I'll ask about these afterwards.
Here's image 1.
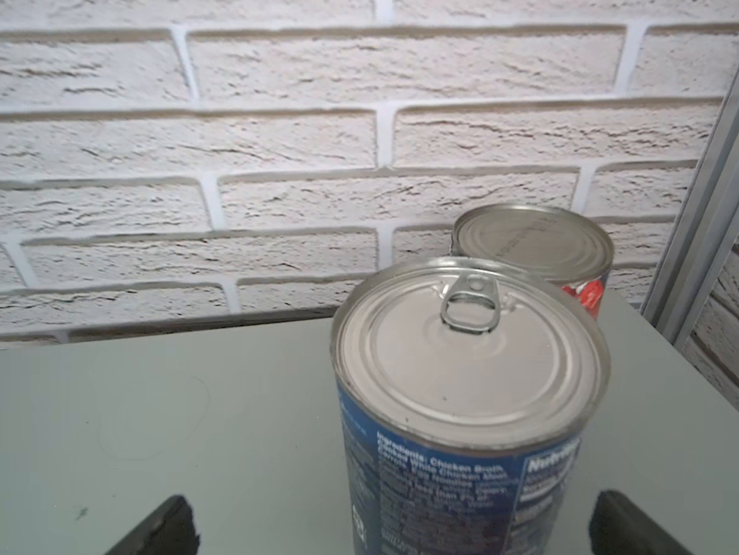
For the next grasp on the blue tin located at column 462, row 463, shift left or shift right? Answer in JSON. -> {"result": "right"}
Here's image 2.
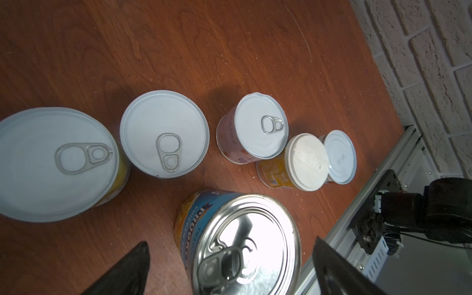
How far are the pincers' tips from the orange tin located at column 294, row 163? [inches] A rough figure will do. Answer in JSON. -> {"result_in": 5}
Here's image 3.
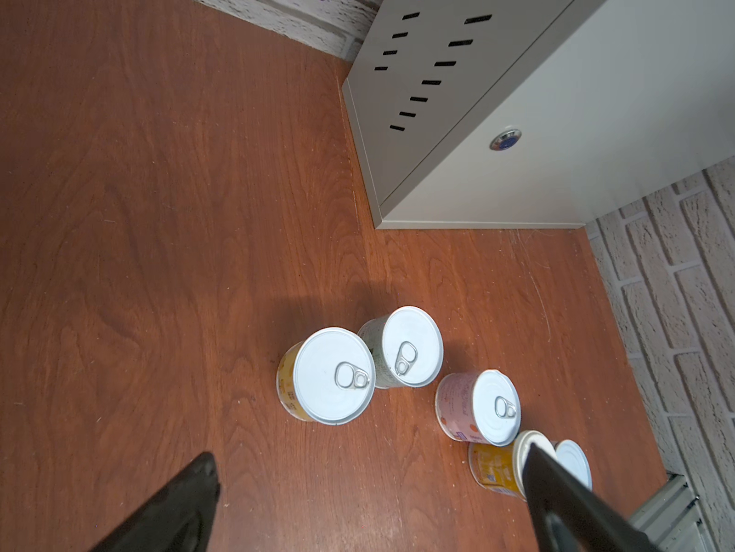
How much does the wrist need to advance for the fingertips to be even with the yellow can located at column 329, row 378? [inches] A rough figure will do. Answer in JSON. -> {"result_in": 6}
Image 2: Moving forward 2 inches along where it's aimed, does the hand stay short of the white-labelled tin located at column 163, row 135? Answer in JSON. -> {"result": true}
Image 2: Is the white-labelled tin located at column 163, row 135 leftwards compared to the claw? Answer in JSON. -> {"result": true}
